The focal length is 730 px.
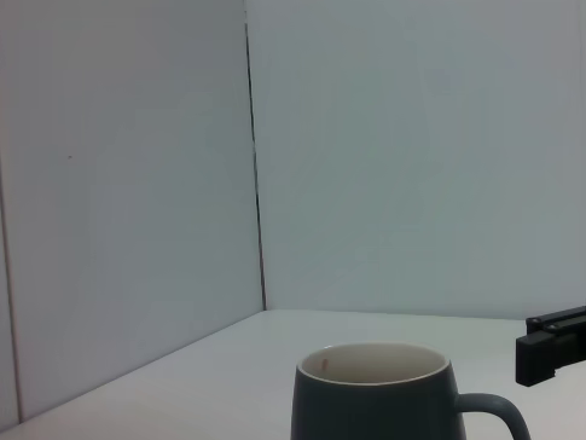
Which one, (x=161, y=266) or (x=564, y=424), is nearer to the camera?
(x=564, y=424)

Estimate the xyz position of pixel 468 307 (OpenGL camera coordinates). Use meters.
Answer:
(0.193, -0.097, -0.818)

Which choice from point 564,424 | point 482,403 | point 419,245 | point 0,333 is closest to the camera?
point 482,403

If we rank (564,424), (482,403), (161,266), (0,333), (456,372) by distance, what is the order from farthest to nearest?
(161,266) > (456,372) > (0,333) > (564,424) > (482,403)

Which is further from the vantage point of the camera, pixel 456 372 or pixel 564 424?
pixel 456 372

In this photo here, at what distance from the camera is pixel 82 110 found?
2.137ft

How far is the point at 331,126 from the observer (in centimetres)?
86.4

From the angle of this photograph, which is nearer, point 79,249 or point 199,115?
point 79,249

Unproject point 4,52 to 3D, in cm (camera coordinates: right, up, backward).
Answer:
(-22.7, 13.2, -57.9)

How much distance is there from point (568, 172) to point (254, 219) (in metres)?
0.362

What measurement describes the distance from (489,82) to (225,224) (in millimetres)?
329

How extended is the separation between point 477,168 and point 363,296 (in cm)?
20.0

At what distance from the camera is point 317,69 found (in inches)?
34.02

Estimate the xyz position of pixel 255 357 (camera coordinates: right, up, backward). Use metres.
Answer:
(-0.037, -0.135, -0.728)

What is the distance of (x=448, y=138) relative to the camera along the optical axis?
2.648ft

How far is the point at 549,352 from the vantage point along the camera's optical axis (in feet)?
1.062

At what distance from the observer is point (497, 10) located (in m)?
0.773

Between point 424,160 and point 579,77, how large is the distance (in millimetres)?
176

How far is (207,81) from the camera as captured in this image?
2.689ft

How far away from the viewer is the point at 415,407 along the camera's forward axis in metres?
0.298

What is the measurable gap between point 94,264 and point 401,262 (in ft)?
1.160

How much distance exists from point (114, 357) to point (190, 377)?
74 millimetres

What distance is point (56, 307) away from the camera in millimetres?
620
